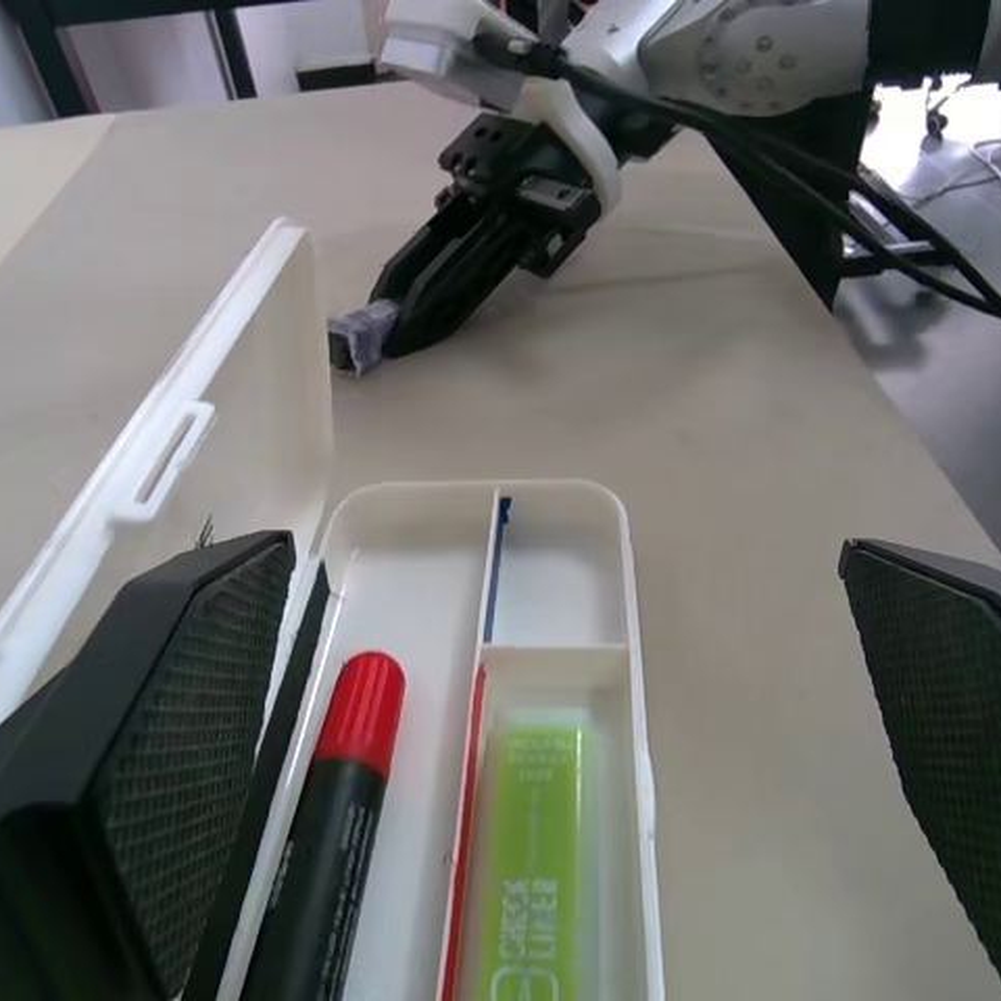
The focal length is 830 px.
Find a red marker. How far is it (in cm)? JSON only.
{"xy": [303, 947], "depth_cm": 14.3}
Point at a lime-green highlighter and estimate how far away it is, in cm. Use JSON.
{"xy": [536, 949], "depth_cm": 13.9}
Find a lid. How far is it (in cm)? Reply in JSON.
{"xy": [161, 495], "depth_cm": 10.1}
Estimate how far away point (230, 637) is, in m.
0.082
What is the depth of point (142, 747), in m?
0.062
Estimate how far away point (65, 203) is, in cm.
47.0
